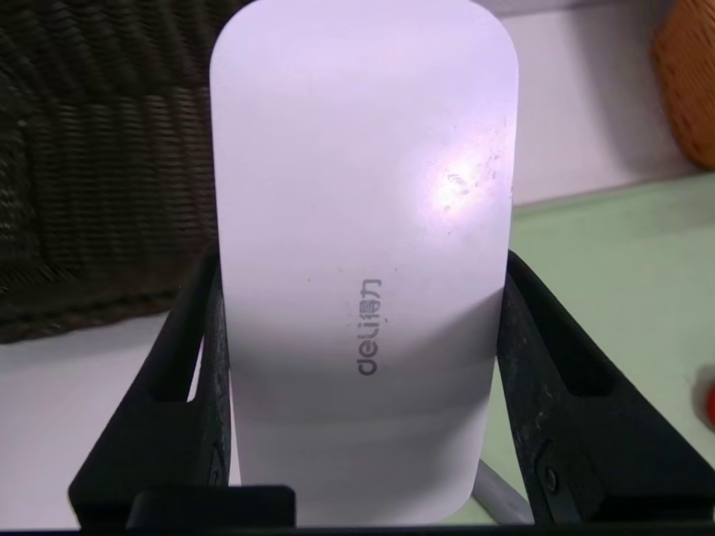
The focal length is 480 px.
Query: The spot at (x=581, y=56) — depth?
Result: 42.5 cm
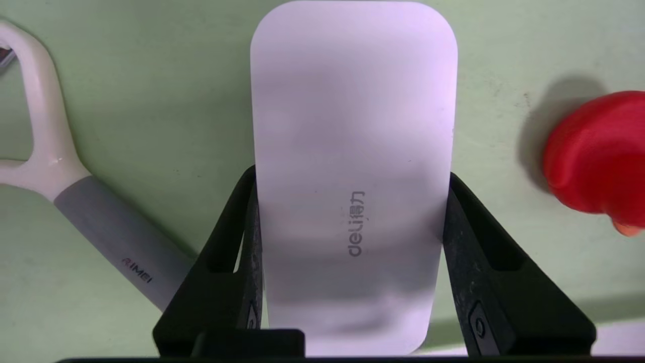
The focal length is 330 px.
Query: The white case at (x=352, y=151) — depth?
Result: 11.0 cm
